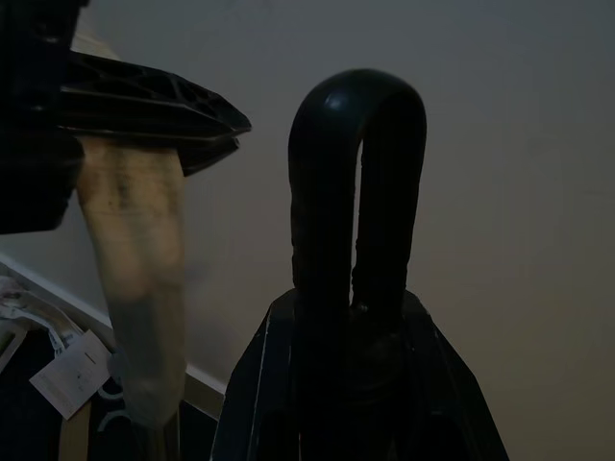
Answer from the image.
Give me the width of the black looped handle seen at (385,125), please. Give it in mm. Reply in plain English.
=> The width across the black looped handle seen at (385,125) works out to 23 millimetres.
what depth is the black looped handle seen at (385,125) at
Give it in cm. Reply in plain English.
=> In this image, the depth of the black looped handle seen at (385,125) is roughly 6.5 centimetres.
